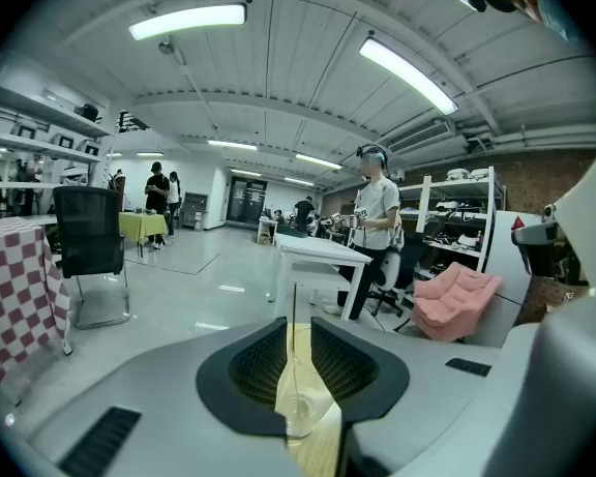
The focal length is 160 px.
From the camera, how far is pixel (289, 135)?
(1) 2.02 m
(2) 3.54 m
(2) 3.54 m

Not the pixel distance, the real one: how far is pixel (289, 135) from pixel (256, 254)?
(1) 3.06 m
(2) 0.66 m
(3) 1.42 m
(1) 3.06 m

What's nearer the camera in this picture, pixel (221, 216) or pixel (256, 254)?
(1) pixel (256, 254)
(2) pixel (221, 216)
(1) pixel (256, 254)

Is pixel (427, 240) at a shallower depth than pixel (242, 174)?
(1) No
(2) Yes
(2) Yes

